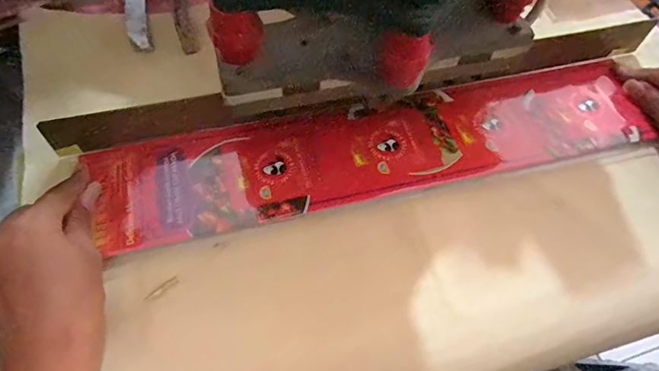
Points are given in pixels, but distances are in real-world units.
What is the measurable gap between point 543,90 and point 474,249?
0.19m

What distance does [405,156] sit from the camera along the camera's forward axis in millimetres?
398

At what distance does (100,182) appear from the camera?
14.29 inches

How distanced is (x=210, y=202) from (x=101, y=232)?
0.290ft

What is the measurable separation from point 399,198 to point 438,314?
3.92 inches

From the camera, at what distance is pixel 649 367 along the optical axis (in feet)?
2.17

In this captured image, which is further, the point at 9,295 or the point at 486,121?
the point at 486,121

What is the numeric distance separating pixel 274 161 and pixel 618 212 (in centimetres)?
31.1

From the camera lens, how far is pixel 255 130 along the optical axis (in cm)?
39.6

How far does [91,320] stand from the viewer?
289 mm

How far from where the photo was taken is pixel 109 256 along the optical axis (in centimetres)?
33.2

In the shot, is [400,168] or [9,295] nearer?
[9,295]

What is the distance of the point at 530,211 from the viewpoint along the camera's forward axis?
1.259 feet

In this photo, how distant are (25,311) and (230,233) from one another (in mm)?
143

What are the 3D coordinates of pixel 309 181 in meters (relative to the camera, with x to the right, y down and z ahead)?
(-0.018, -0.004, 0.377)

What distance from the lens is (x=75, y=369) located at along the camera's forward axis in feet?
0.89

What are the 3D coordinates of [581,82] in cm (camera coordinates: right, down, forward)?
(25.8, -10.5, 44.3)

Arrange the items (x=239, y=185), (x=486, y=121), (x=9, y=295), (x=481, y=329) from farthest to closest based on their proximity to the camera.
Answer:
1. (x=486, y=121)
2. (x=239, y=185)
3. (x=481, y=329)
4. (x=9, y=295)

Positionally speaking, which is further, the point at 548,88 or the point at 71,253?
the point at 548,88

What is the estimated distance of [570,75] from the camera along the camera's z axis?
0.44 m

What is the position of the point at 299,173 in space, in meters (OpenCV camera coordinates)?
(-0.027, -0.011, 0.380)

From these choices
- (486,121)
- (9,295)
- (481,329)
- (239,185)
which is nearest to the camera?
(9,295)
